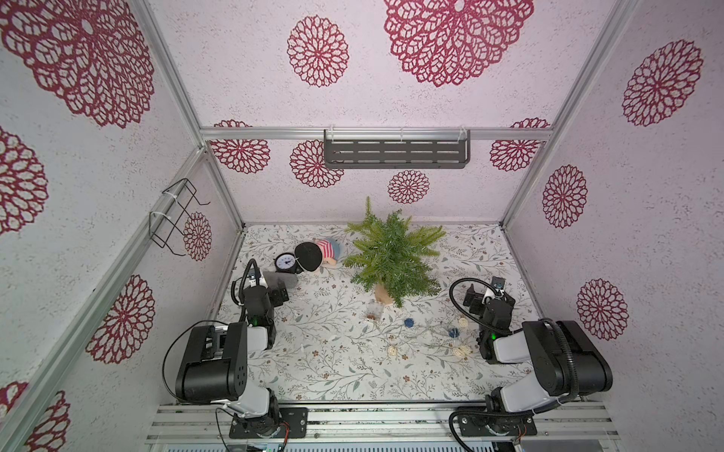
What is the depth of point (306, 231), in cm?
121.4
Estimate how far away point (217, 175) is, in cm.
104.9
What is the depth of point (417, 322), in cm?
94.9
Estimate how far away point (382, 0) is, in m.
0.70
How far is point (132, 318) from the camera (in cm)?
69.5
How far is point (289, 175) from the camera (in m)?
1.09
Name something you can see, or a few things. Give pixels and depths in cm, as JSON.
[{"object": "black alarm clock", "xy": [284, 262], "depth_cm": 107.7}, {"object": "small green christmas tree", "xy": [393, 255], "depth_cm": 75.8}]
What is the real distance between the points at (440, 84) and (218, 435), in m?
1.17
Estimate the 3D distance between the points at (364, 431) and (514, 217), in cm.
103.3
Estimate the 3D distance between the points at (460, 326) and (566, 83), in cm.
81.6
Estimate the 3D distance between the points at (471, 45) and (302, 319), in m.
0.96
